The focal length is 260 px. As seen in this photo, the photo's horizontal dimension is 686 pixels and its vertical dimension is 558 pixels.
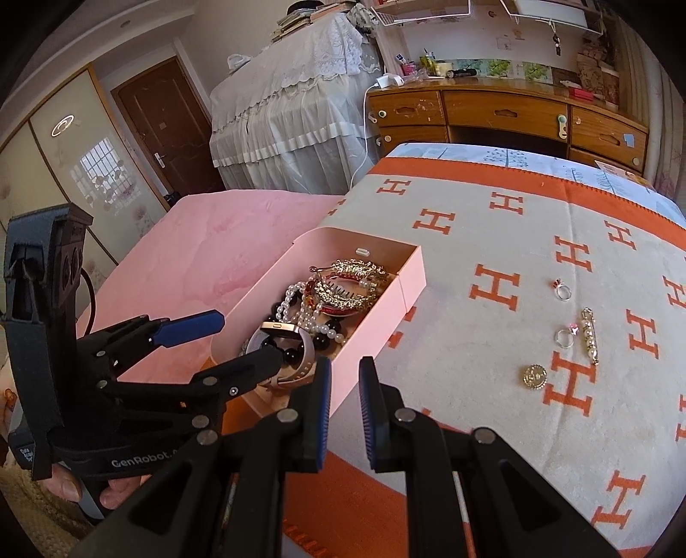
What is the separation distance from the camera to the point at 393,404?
89 mm

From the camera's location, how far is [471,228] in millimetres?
269

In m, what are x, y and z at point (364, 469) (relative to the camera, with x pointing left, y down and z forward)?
(-0.014, 0.121, 0.155)

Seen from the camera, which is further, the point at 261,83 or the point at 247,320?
the point at 261,83

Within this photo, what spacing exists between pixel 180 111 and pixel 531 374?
3552 mm

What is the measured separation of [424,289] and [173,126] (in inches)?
132.20

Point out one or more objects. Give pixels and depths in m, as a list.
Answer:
- table [493,206]: 0.281 m

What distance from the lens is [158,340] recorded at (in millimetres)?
152

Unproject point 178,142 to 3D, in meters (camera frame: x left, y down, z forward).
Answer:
(1.911, -1.769, 2.199)

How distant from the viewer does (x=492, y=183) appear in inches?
12.35

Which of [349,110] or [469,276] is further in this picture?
[349,110]

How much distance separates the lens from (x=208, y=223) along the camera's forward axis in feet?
3.021

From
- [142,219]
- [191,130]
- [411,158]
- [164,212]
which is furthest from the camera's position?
[191,130]

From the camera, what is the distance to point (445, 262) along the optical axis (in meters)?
0.251

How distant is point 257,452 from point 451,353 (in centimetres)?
16.9

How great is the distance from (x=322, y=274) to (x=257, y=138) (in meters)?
1.542

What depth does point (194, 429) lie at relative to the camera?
0.078 m

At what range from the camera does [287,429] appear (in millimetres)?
72
